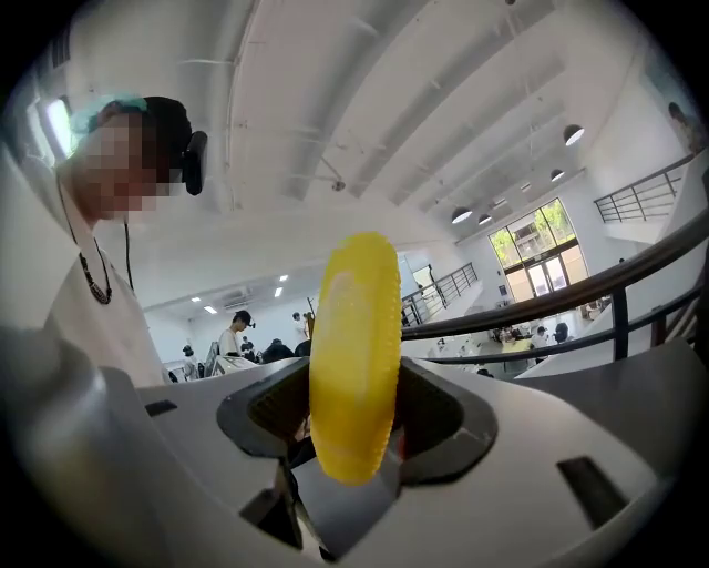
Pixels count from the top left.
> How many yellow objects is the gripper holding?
The gripper is holding one yellow object.
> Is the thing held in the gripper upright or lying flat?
Upright
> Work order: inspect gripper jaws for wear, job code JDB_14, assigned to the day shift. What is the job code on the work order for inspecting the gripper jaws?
JDB_14
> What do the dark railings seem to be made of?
Painted metal
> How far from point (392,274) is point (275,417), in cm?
approx. 9.1 centimetres
